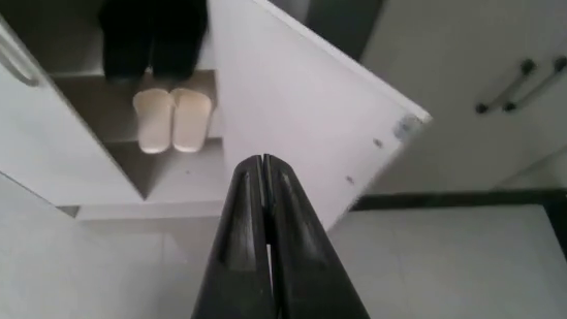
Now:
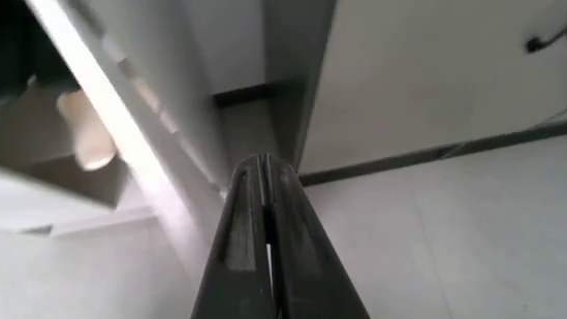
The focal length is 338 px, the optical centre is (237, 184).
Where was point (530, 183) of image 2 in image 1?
[492, 239]
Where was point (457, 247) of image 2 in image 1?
[428, 284]
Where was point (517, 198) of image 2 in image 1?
[482, 250]
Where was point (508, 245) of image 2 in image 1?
[472, 289]
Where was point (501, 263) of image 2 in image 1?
[465, 304]
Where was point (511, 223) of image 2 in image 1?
[476, 271]
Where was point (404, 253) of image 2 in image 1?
[383, 283]
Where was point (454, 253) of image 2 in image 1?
[426, 289]
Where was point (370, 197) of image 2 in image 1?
[359, 231]
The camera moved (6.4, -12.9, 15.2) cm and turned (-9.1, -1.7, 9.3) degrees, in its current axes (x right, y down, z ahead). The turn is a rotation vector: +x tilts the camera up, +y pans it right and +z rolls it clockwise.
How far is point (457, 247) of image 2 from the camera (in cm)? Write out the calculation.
In image 1: (428, 284)
Lens distortion: small
Without the rotation = (428, 284) rotated by (9.1, 1.7, -9.3) degrees = (445, 197)
Disparity in y = 197 − 247 = -50 px
Pixels from centre = 197 − 184 = 13 px
Depth = (focal length × move down − pixels from centre × move ahead) ÷ disparity = (338 × (-12.9) − 13 × 15.2) ÷ (-50) = (-4360.2 − 197.6) ÷ (-50) = -4557.8 ÷ (-50) = 91.2 cm
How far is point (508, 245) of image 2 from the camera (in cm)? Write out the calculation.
In image 1: (472, 289)
Lens distortion: small
Without the rotation = (472, 289) rotated by (9.1, 1.7, -9.3) degrees = (490, 195)
Disparity in y = 195 − 245 = -50 px
Pixels from centre = 195 − 184 = 11 px
Depth = (focal length × move down − pixels from centre × move ahead) ÷ disparity = (338 × (-12.9) − 11 × 15.2) ÷ (-50) = (-4360.2 − 167.2) ÷ (-50) = -4527.4 ÷ (-50) = 90.5 cm
